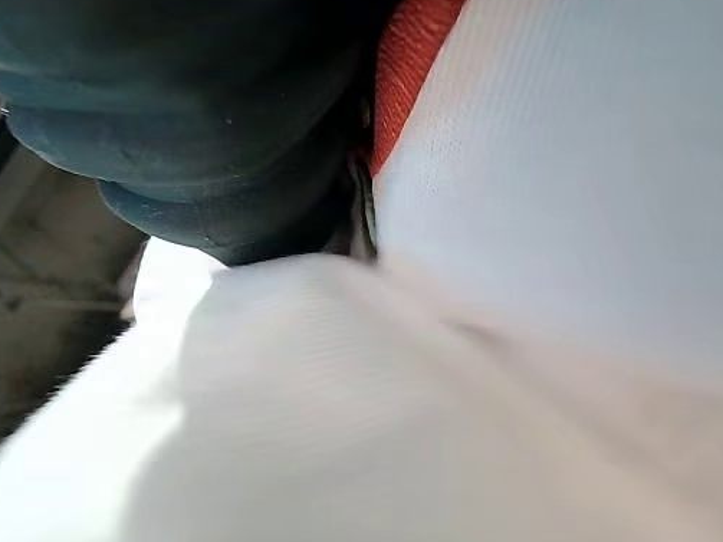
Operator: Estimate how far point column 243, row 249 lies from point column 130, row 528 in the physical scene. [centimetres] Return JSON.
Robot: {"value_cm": 5.1}
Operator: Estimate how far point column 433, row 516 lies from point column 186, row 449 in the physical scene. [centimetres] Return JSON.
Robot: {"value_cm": 4.5}
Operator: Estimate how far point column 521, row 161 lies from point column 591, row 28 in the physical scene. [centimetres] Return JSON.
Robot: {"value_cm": 1.9}
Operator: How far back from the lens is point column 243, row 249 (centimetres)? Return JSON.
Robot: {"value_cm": 8.3}
